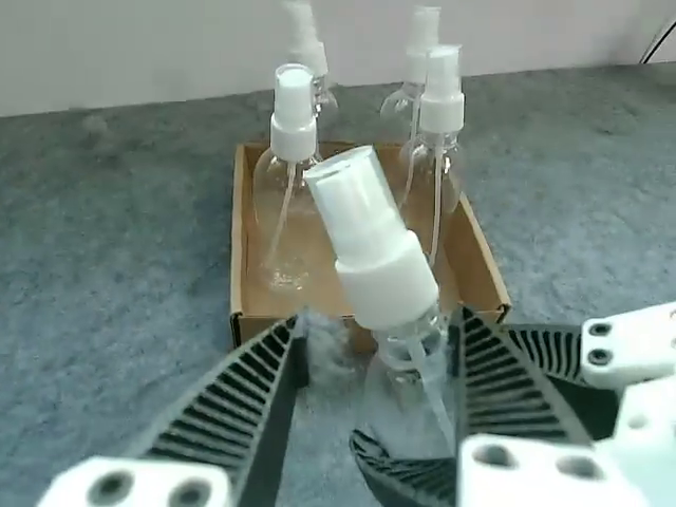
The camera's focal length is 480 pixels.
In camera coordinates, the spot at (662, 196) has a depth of 0.379 m.
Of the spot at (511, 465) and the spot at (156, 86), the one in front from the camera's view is the spot at (511, 465).
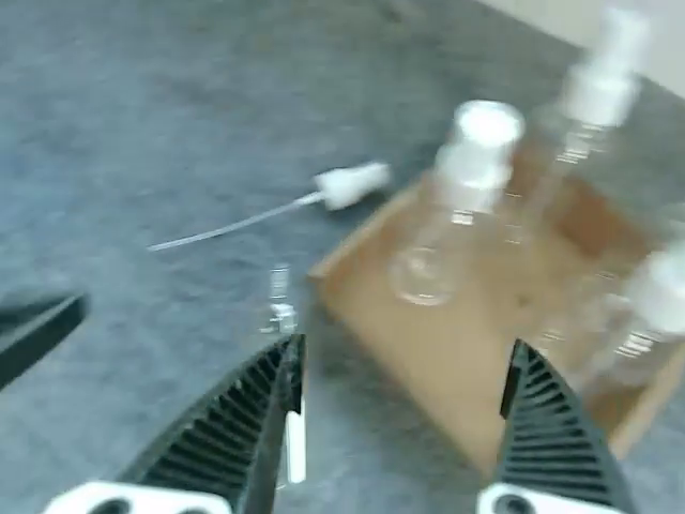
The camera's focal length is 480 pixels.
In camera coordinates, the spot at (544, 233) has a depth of 0.297 m.
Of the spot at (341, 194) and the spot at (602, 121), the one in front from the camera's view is the spot at (602, 121).
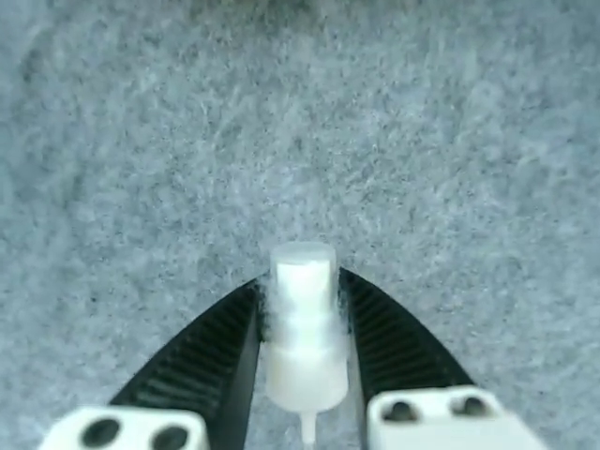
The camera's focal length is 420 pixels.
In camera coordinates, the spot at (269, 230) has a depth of 0.138 m.
